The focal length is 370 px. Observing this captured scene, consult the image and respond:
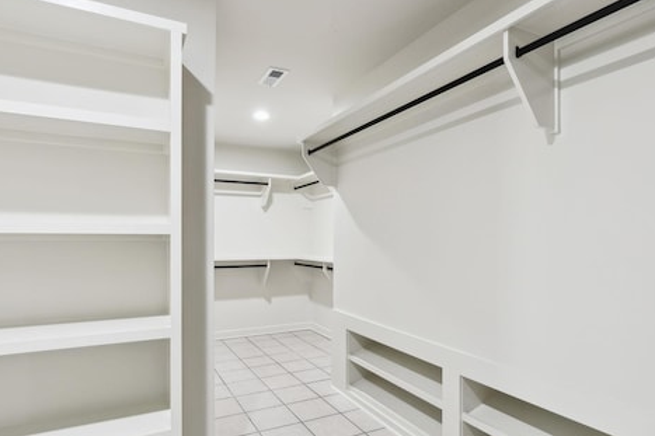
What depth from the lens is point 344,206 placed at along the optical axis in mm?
3098

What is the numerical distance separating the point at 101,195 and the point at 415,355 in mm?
1904

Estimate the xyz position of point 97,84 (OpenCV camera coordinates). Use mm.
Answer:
(-980, -562, 1575)

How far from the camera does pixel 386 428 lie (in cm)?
246

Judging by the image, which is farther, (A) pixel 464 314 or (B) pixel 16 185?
(A) pixel 464 314

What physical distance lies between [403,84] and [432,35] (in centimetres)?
60

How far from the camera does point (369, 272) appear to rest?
2756mm

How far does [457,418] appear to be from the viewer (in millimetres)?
1951

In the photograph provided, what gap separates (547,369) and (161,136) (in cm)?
187

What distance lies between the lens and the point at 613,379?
1.39 m

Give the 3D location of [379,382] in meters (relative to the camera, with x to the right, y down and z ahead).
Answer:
(0.41, 1.33, 2.96)

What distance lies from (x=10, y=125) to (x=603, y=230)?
223 cm

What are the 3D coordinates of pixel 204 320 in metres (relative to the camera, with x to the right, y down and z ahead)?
(-0.60, 0.50, 1.76)

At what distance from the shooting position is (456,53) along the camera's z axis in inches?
65.5

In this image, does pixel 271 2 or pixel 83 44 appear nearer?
pixel 83 44

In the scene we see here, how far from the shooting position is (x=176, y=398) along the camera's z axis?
1.34m

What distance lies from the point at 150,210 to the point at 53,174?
389 mm

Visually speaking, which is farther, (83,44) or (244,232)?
(244,232)

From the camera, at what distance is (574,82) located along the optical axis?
1.58 metres

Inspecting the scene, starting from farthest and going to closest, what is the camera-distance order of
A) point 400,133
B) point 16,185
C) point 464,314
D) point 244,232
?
point 244,232 → point 400,133 → point 464,314 → point 16,185

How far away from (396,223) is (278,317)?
313 centimetres

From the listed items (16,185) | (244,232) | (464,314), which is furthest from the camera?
(244,232)

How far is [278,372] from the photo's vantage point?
3499 millimetres
